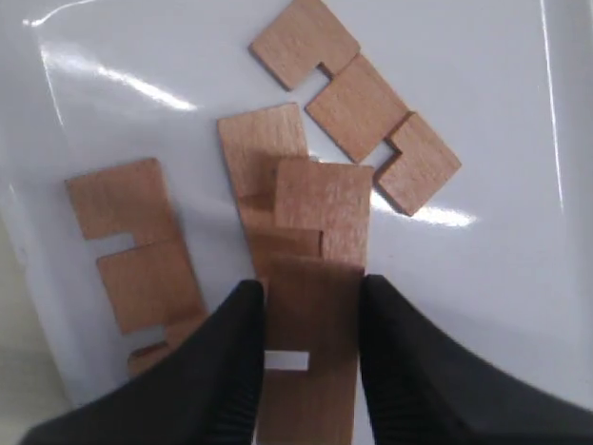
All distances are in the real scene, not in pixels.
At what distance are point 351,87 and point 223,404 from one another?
108 millimetres

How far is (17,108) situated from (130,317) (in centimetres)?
6.8

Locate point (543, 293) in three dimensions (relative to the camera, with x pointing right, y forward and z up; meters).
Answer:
(0.092, 0.178, -0.026)

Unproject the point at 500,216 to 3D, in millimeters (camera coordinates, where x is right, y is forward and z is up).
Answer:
(73, 169, 2)

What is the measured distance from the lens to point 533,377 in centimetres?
18.3

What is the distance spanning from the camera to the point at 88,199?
0.445ft

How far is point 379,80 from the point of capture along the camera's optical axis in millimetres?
148

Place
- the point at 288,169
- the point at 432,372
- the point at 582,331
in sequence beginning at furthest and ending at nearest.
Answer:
the point at 582,331 > the point at 288,169 > the point at 432,372

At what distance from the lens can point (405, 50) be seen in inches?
5.99

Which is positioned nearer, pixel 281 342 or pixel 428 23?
pixel 281 342

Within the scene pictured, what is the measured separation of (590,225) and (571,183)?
0.018 m

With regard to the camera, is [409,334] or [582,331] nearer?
[409,334]

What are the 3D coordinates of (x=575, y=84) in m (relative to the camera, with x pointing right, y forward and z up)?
(0.097, 0.164, 0.048)

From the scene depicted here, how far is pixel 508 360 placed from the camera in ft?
0.589

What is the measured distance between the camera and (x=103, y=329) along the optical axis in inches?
5.69

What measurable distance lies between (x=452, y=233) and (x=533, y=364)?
0.063m

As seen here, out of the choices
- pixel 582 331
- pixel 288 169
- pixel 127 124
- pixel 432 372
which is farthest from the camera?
pixel 582 331

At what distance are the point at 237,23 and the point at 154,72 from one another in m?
0.029

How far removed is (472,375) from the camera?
7.3 centimetres

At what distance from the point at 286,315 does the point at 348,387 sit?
2.4cm

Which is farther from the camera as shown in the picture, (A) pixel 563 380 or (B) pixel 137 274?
(A) pixel 563 380

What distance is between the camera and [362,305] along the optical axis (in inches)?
4.50

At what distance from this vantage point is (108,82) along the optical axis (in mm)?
135
